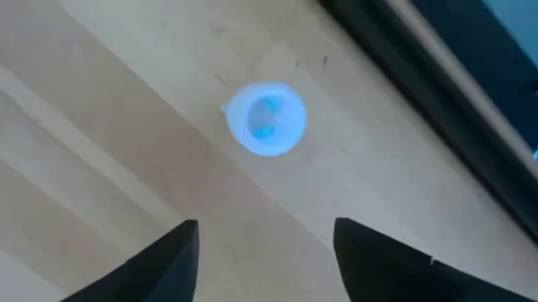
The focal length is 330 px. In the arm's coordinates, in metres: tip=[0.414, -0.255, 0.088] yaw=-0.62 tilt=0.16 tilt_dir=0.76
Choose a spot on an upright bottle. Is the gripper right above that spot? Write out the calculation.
Upright bottle: at (264, 119)
Spot straight below the gripper: (246, 177)
Offset right in the image ≈ 0.003 m
Offset up in the image ≈ 0.038 m
Image right, in the arm's axes = (cos(yaw), sin(yaw)) = (cos(-0.62), sin(-0.62)) = (0.814, -0.581)
Image up, in the arm's axes = (-sin(yaw), cos(yaw)) = (0.581, 0.814)
Move = offset right × image right + offset up × image up = 0.003 × (0.814, -0.581) + 0.038 × (0.581, 0.814) = (0.025, 0.029) m
Goal = tip + move = (0.414, -0.255) + (0.025, 0.029) = (0.439, -0.226) m
Length of the move = √(0.025² + 0.029²) = 0.038 m
Lined up (within 0.02 m)? 0.038 ≥ 0.02, so no
